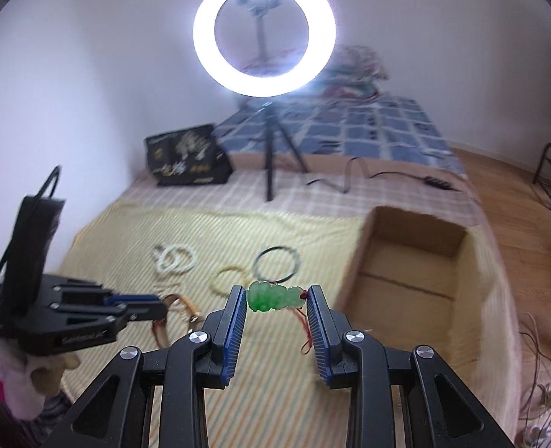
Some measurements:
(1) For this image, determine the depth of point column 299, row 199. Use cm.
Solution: 47.8
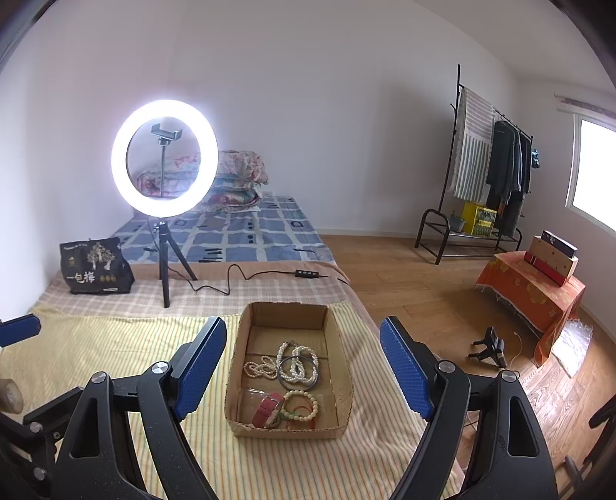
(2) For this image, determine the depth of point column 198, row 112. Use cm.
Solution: 36.9
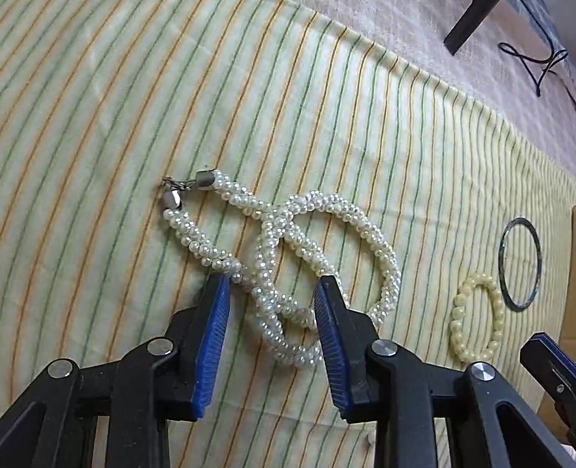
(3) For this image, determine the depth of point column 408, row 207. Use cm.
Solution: 16.7
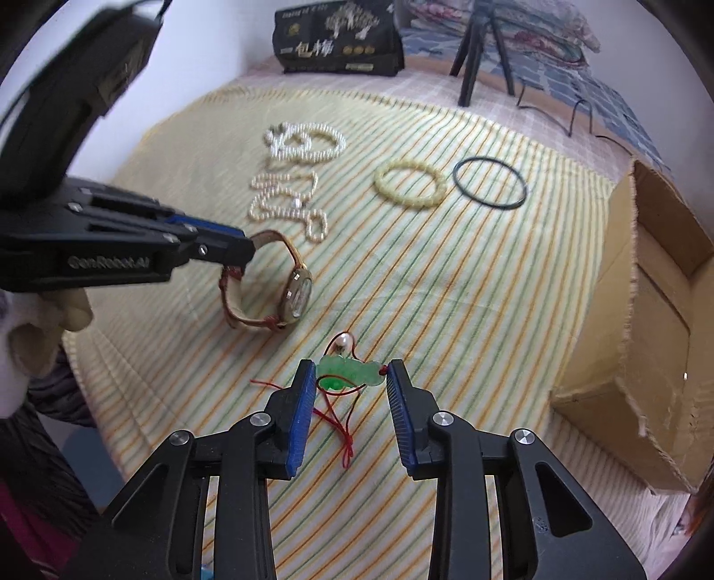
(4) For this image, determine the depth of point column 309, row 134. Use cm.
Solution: 26.1
